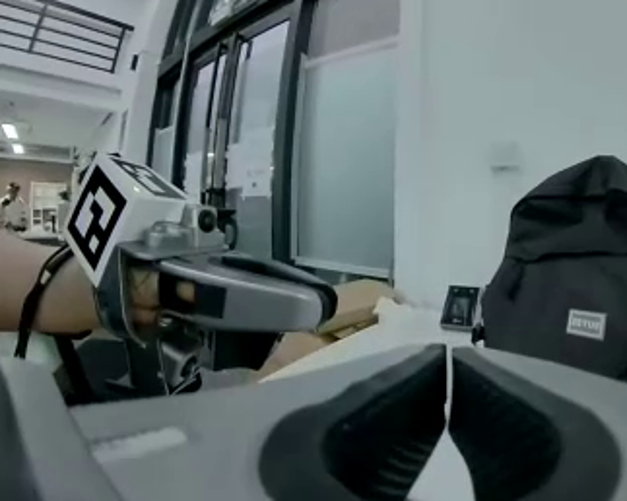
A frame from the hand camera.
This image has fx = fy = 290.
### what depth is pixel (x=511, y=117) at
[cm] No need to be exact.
About 66 centimeters

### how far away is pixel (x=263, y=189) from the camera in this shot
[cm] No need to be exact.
About 201 centimeters

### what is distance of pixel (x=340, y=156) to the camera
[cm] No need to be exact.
About 157 centimeters

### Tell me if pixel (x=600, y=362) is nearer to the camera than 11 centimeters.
No

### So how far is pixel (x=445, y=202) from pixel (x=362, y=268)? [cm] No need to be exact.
About 73 centimeters

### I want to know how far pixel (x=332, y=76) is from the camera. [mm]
About 1579 millimeters

